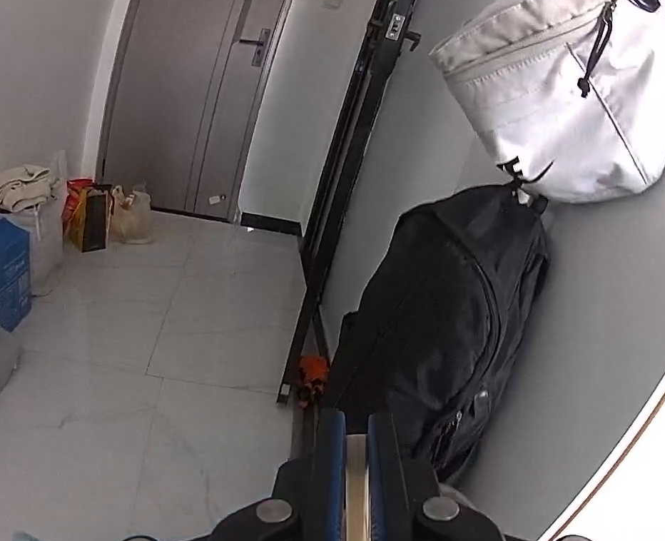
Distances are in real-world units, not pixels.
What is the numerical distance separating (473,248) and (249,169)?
2081 millimetres

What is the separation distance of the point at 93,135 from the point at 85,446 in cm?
184.6

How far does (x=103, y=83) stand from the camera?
1.972 m

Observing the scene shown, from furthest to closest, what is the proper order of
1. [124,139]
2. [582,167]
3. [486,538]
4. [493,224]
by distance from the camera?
1. [124,139]
2. [493,224]
3. [582,167]
4. [486,538]

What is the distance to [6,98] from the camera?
115.4 centimetres

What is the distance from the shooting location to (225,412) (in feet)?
3.519

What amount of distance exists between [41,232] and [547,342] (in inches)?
55.12

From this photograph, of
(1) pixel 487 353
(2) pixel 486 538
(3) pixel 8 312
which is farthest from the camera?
(3) pixel 8 312

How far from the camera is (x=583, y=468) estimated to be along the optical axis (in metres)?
0.347

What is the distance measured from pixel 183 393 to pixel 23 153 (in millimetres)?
1221

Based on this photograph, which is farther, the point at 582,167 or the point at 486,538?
the point at 582,167

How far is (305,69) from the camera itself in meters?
2.159

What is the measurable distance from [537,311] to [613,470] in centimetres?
20.6

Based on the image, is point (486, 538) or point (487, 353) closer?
point (486, 538)

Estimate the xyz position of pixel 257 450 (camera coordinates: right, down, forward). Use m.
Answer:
(-0.185, 0.426, 0.982)

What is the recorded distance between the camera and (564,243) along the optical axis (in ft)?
1.480

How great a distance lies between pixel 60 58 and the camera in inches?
57.81

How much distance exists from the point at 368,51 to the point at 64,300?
1.706 metres

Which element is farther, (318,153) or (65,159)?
(318,153)

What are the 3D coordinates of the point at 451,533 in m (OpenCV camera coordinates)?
(0.021, 0.046, 0.065)

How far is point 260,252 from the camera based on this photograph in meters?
2.137

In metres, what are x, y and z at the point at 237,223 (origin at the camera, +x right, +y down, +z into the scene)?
(-0.537, -0.269, 2.441)

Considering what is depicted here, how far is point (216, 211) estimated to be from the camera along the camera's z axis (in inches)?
96.05
